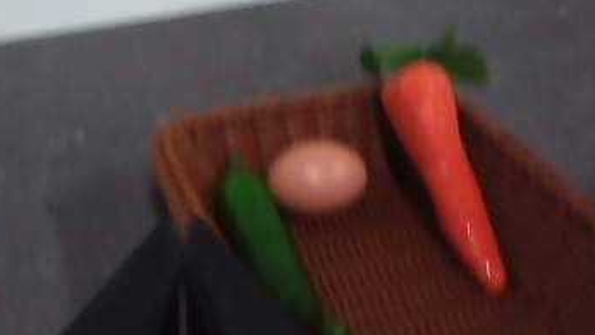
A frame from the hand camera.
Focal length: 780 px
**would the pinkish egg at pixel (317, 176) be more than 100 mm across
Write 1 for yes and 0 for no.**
0

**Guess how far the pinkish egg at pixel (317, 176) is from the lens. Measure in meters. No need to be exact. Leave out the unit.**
0.46

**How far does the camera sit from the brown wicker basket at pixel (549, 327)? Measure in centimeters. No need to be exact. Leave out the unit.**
38

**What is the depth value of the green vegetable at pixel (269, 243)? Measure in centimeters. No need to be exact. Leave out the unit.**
41

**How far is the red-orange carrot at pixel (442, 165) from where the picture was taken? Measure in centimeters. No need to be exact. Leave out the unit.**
44

